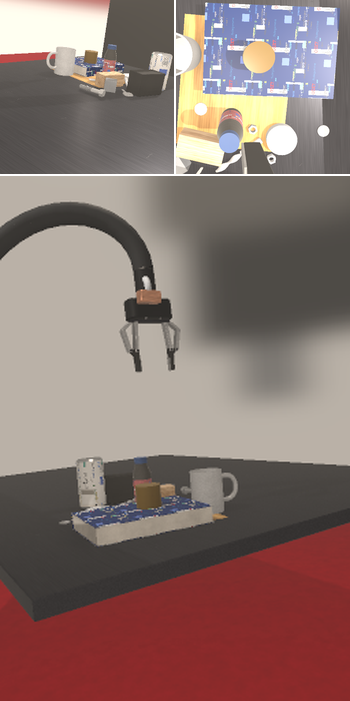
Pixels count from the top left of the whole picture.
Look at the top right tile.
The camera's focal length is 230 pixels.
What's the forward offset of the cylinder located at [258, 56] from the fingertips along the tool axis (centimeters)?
23
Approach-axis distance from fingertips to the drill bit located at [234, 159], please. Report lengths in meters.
0.30
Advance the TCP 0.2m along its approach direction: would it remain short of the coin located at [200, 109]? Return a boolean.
true
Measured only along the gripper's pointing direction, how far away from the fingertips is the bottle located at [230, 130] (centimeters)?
20
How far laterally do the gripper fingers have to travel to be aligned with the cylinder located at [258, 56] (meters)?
0.07 right
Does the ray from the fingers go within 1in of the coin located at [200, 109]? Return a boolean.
false
